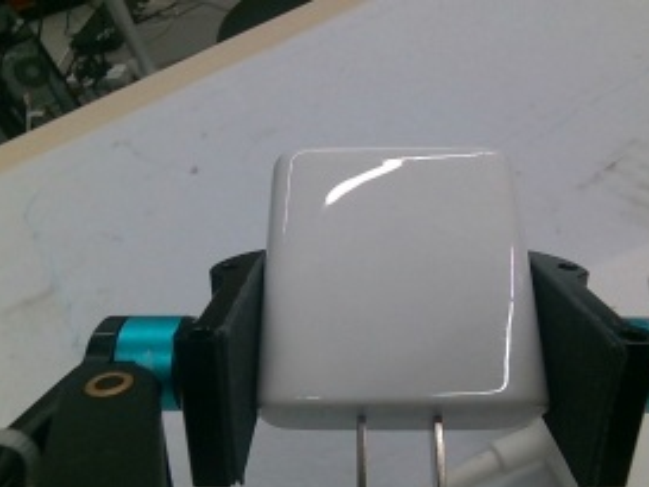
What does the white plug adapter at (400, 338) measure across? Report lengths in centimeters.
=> A grasp on the white plug adapter at (400, 338) requires a jaw opening of about 5.0 cm.
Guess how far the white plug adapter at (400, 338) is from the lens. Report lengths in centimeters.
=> The distance from the camera to the white plug adapter at (400, 338) is 9.3 cm.
